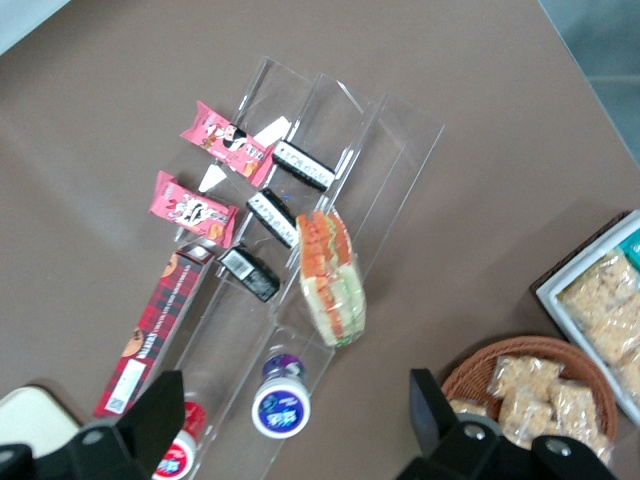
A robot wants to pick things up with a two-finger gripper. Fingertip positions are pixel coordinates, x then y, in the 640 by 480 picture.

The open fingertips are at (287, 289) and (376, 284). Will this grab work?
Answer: Yes

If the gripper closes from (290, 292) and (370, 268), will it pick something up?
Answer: Yes

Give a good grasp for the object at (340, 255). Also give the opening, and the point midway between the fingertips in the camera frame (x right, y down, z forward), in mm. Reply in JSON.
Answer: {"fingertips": [[294, 302], [371, 281]], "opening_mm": 75, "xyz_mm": [9, 49, 365]}

